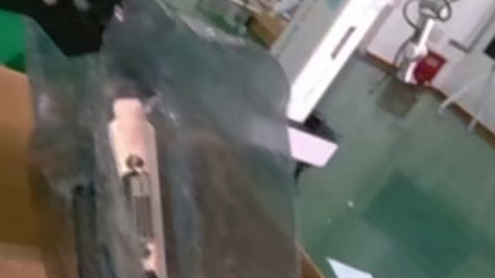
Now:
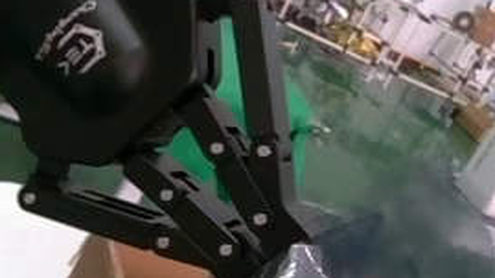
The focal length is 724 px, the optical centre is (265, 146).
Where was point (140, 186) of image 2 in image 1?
out of view
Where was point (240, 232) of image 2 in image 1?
out of view
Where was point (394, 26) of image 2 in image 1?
out of view
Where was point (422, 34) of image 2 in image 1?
out of view
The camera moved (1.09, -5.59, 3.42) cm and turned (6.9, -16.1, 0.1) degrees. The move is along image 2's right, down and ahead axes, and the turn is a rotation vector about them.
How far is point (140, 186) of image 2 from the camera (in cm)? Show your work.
Same point in image 1: out of view, so can't triangulate
Depth ~ 24.8 cm
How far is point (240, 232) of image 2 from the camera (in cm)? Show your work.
Same point in image 1: out of view, so can't triangulate
Depth ~ 24.7 cm
